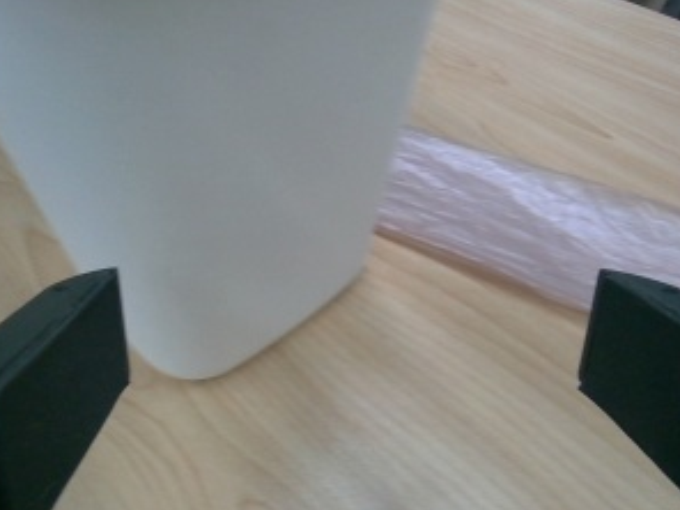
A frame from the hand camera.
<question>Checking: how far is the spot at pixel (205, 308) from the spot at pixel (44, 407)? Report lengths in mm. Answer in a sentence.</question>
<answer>The spot at pixel (205, 308) and the spot at pixel (44, 407) are 86mm apart.</answer>
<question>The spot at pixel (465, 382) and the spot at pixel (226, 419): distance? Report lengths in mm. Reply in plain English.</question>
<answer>Straight-line distance, the spot at pixel (465, 382) to the spot at pixel (226, 419): 89mm.</answer>
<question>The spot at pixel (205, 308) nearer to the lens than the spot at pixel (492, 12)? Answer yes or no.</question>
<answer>yes</answer>
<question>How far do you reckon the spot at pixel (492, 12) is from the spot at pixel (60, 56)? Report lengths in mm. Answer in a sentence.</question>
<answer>Measured in 3D, the distance from the spot at pixel (492, 12) to the spot at pixel (60, 56) is 382mm.</answer>
